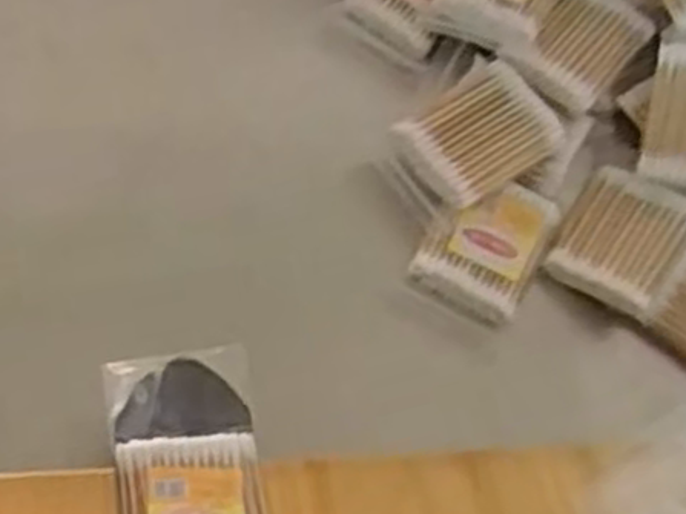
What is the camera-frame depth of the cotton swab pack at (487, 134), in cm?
56.8
